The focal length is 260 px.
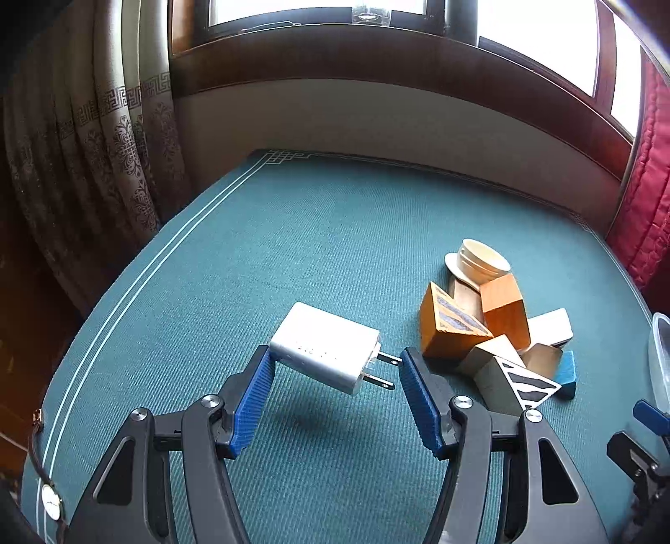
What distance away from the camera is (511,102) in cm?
29.5

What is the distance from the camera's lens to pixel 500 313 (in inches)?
5.67

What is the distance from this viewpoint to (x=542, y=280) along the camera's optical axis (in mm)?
220

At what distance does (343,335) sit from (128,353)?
16.6 centimetres

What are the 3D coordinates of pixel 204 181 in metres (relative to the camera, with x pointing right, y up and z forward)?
(-0.320, 0.248, 0.534)

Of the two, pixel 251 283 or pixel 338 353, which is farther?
pixel 251 283

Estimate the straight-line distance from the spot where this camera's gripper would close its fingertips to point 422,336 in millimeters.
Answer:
71

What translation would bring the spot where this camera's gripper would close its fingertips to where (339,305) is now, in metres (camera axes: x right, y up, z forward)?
(0.004, 0.019, 0.058)

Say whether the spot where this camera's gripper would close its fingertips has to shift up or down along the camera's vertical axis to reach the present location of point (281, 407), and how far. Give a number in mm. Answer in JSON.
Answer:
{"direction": "down", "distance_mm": 36}

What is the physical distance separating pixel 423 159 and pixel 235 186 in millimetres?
341

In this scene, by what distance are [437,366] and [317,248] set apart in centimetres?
14.6

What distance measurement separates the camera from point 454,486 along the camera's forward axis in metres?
0.042

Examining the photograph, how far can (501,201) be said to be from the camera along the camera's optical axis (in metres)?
0.354

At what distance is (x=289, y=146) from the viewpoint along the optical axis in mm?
453

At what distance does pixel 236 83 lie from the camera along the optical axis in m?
0.359

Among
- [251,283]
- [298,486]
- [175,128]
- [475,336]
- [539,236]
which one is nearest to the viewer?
[298,486]

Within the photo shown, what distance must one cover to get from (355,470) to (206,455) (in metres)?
0.089

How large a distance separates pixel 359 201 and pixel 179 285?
22.5cm

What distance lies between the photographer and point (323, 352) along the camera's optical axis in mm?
106

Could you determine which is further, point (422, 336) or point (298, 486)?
point (422, 336)

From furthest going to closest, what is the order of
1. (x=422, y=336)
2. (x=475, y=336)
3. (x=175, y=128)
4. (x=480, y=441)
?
1. (x=175, y=128)
2. (x=422, y=336)
3. (x=475, y=336)
4. (x=480, y=441)

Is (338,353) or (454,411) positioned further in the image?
(338,353)

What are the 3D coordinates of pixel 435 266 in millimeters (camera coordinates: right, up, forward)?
(93, 16, 225)

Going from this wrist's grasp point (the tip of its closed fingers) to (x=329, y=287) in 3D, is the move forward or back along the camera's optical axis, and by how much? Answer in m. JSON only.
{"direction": "forward", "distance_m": 0.071}

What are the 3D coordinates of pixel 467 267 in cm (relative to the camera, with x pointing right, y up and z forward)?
(10.8, 1.3, 19.0)

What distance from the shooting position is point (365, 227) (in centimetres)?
26.4

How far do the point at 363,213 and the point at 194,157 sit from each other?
18.44 inches
